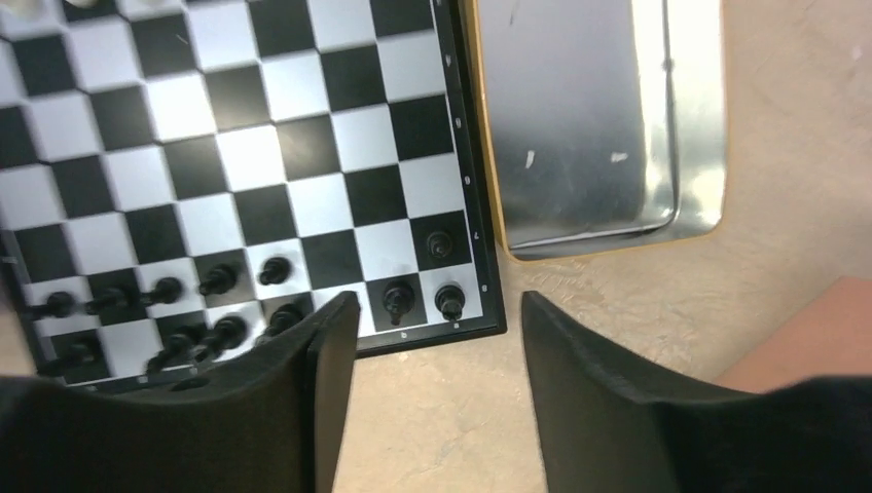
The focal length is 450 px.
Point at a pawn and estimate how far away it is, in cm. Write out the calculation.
Pixel: (59, 305)
Edges: (30, 308), (74, 303)
Apparent size = √((74 − 30)² + (308 − 303)²) = 44 px
True size ≈ 2.3 cm
Depth = focal length × true size / apparent size = 450 × 2.3 / 44 = 23.5 cm
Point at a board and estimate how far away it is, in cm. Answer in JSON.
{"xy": [238, 133], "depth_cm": 24.1}
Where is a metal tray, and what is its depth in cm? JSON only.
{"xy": [597, 72], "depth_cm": 25.7}
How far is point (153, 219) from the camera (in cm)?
24.7
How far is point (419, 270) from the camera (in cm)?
25.9
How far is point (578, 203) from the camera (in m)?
0.269
